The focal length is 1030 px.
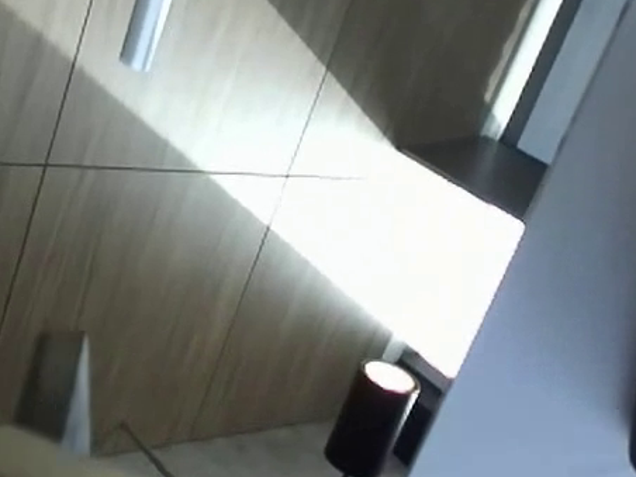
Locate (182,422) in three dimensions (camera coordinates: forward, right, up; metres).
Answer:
(3.239, -0.432, -0.583)

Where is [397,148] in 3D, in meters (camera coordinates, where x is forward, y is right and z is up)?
(3.177, 0.232, 0.273)

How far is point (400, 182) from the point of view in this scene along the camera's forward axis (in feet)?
10.721

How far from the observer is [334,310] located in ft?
11.216

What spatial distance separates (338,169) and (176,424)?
0.945 m

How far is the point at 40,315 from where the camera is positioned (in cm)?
265.9

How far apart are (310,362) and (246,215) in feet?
2.431

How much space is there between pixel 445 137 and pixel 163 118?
41.26 inches

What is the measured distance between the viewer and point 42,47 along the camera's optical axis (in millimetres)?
2277

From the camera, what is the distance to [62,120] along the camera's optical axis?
2.404 meters

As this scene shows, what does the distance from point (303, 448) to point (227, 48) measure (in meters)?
1.554

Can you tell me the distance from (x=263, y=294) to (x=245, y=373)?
300 millimetres

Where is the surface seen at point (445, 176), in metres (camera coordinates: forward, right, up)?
(3.202, 0.375, 0.188)

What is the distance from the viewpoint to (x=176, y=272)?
2887mm

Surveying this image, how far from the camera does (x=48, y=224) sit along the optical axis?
2527 millimetres

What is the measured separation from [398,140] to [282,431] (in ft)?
3.637

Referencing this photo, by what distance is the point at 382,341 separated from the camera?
365.2cm

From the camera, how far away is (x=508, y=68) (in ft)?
10.805

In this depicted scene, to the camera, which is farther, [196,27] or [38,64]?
[196,27]
